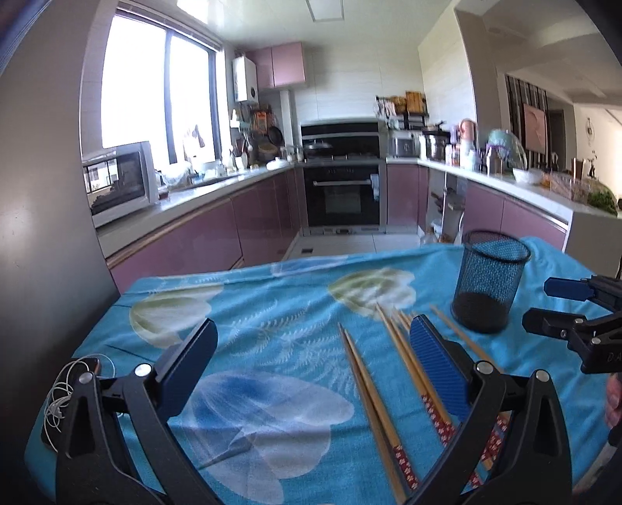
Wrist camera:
Operator: Compute the depth of the surface at (236, 214) in camera coordinates.
Options: 1.13 metres | 0.59 metres | 0.31 metres
Robot: 1.13 metres
Operator: Any idea how far the surface at (384, 274) is from the oven seen at (342, 194)?
Options: 4.29 metres | 2.13 metres | 1.06 metres
Robot: 2.13 metres
Operator: how far away is the oven seen at (342, 194) from the camera in this shot
Options: 0.59 metres | 4.80 metres | 2.39 metres | 1.19 metres
Robot: 2.39 metres
Operator: Could you estimate how far the surface at (271, 127) is from the camera?
Options: 10.14 metres | 2.60 metres | 4.09 metres | 6.44 metres
Robot: 2.60 metres
Operator: From where the camera stands, is the surface at (198, 154) or the surface at (384, 274) closer?
Options: the surface at (384, 274) | the surface at (198, 154)
Robot: the surface at (384, 274)
Operator: Work out how far the surface at (271, 127) is from the surface at (384, 195).
Options: 1.56 metres | 3.37 metres
Robot: 1.56 metres
